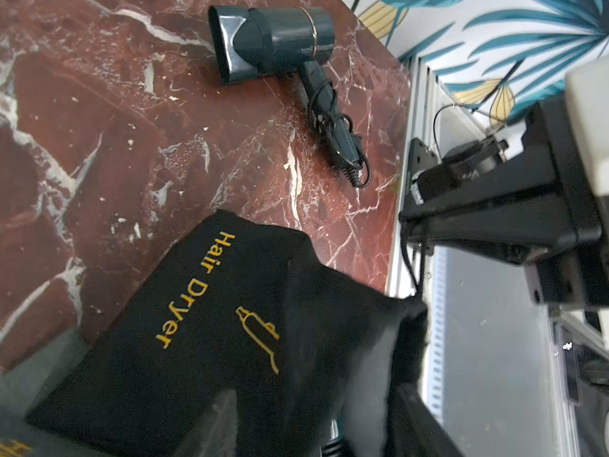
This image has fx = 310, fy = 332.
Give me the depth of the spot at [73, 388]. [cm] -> 20.5 cm
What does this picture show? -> A dark hair dryer with its cord bundled up lies on a reddish-brown marbled surface near a black cloth bag labelled "Hair Dryer", with a black robot arm or similar equipment at the right.
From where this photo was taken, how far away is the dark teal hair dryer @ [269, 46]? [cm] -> 34.2 cm
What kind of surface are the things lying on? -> A reddish-brown marbled surface with white veins
